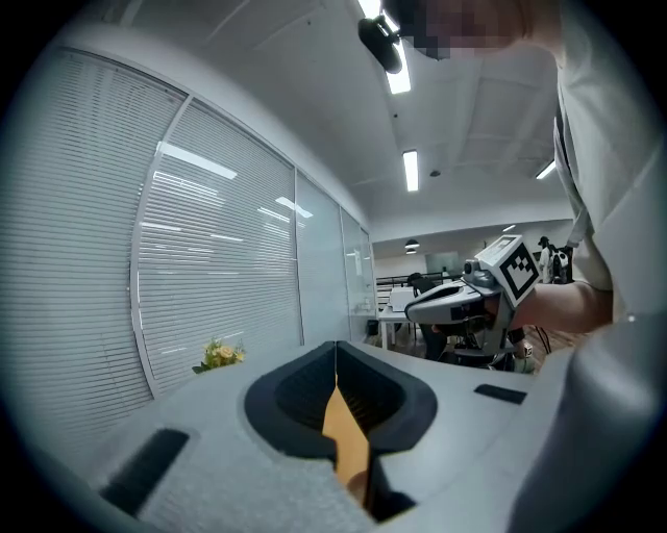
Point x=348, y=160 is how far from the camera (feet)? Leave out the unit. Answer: 8.6
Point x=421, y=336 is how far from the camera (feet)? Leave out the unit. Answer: 7.9
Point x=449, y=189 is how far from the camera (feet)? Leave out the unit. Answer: 10.3
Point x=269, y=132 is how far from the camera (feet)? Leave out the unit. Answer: 3.5
